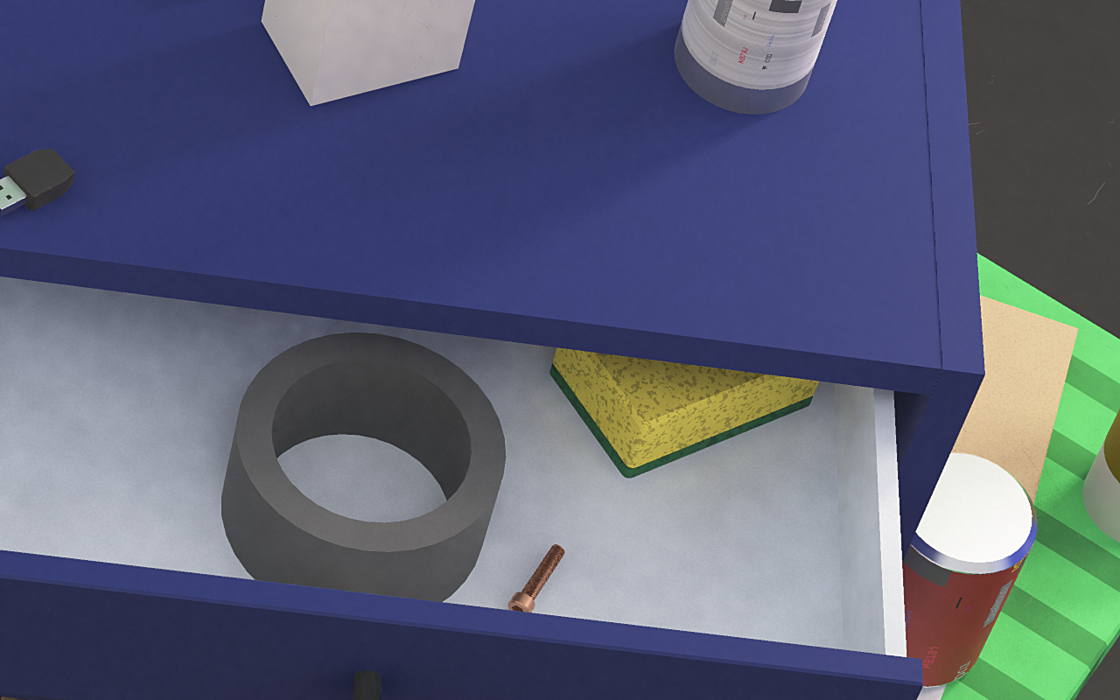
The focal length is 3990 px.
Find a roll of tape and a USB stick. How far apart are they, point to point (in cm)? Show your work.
Roll of tape: at (383, 408), depth ≈ 154.8 cm
USB stick: at (34, 181), depth ≈ 148.0 cm
Difference in the image plane ≈ 15.2 cm
Depth difference = 154.8 − 148.0 = 6.8 cm
Straight-line distance = √(difference in the image plane² + depth difference²) = √(15.2² + 6.8²) = 16.7 cm
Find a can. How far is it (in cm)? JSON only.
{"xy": [963, 564], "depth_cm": 194.7}
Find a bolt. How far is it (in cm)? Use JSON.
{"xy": [536, 581], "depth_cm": 152.7}
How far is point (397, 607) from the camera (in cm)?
142.7
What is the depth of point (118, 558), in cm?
150.6
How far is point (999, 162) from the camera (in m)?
3.31
